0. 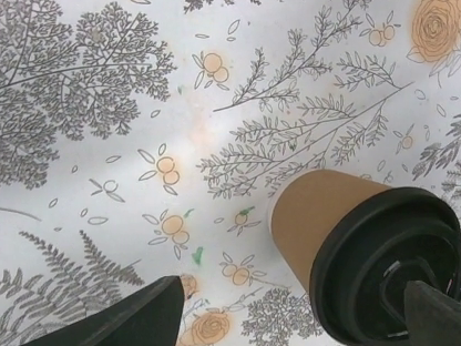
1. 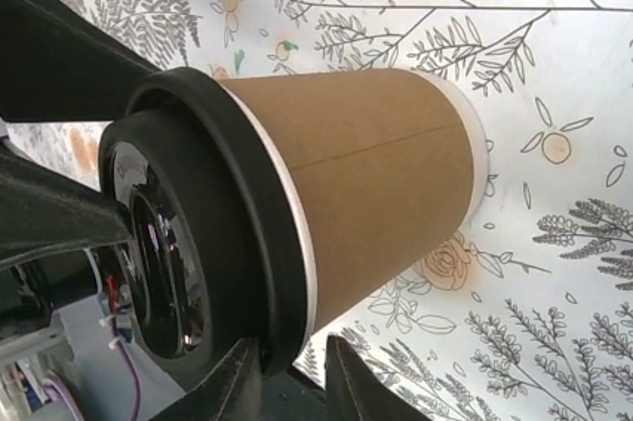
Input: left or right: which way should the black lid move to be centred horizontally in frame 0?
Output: left
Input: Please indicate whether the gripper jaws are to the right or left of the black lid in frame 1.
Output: right
